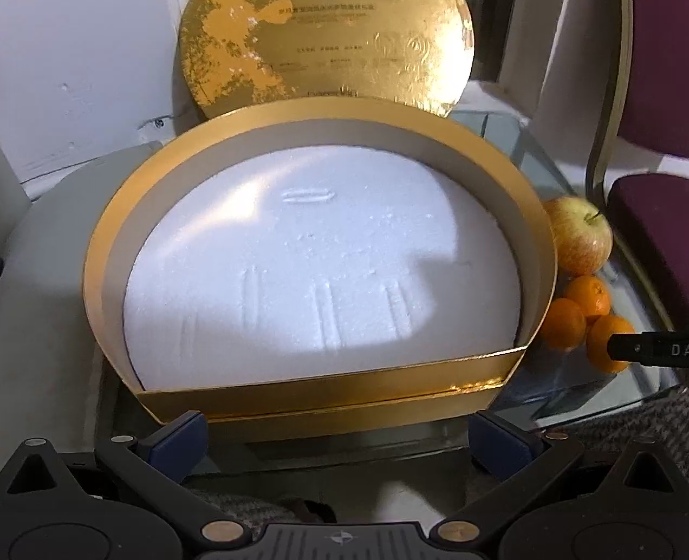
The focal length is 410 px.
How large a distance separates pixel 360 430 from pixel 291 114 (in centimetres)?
30.9

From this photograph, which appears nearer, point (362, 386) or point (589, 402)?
point (362, 386)

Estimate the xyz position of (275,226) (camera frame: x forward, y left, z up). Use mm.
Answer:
(354, 61, 48)

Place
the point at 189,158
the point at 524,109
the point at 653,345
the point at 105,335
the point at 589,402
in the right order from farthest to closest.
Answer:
the point at 524,109, the point at 189,158, the point at 589,402, the point at 105,335, the point at 653,345

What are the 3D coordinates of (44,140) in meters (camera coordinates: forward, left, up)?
(0.468, 0.460, 0.229)

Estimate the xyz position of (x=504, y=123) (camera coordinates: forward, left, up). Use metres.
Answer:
(0.590, -0.260, 0.262)

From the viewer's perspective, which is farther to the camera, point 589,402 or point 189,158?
point 189,158

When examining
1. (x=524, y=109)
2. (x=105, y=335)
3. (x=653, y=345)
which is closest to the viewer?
(x=653, y=345)

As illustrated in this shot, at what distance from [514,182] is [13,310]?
50.4 cm

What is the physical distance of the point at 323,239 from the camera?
1.124 ft

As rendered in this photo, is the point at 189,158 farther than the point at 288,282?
Yes

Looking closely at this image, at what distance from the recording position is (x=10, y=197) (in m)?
0.47

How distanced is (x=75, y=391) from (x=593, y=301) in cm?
43.4

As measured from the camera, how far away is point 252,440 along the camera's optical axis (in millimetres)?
241

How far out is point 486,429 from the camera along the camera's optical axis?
118 mm

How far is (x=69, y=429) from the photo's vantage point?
25.0 cm

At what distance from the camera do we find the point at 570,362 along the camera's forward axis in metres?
0.31

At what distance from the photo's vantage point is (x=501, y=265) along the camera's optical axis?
12.73 inches

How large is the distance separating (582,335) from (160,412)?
12.27 inches

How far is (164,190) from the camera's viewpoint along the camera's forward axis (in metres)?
0.35

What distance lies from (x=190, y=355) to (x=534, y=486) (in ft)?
0.85

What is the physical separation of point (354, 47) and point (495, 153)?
214mm

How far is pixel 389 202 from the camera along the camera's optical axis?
1.221 feet
